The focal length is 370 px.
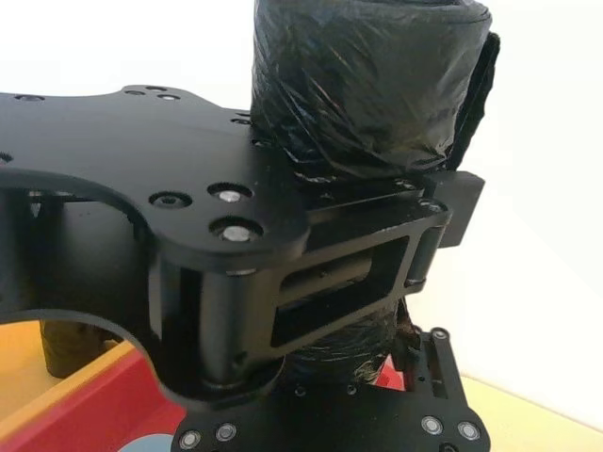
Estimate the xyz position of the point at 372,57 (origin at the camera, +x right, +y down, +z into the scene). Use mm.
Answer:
(12, -29, 64)

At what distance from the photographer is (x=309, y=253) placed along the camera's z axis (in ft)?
0.176

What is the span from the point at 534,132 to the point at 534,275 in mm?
93

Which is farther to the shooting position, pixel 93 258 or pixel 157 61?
pixel 157 61

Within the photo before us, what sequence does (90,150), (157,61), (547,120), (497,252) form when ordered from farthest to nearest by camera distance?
(157,61)
(497,252)
(547,120)
(90,150)

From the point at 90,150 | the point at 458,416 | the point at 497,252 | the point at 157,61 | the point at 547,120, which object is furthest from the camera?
the point at 157,61

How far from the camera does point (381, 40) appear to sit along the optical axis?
0.205 ft

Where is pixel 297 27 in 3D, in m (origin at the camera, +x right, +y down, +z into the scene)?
(-0.001, -0.033, 0.062)

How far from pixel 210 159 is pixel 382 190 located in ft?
0.108

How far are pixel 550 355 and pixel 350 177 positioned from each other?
0.266 meters

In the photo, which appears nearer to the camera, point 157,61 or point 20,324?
point 157,61

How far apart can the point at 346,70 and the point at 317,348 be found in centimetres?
6.7

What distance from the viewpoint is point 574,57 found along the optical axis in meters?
0.188

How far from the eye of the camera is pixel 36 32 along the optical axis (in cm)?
38.9

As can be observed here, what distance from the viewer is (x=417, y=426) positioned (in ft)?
0.286

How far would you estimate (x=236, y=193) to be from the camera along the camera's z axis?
0.061 meters

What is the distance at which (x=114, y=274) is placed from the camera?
0.226ft

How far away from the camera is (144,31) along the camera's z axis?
1.051 feet

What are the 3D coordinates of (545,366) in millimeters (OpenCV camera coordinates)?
(172, 100, 260)

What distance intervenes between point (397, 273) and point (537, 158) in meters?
0.186

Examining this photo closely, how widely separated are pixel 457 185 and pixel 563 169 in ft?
0.520

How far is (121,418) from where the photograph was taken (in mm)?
270
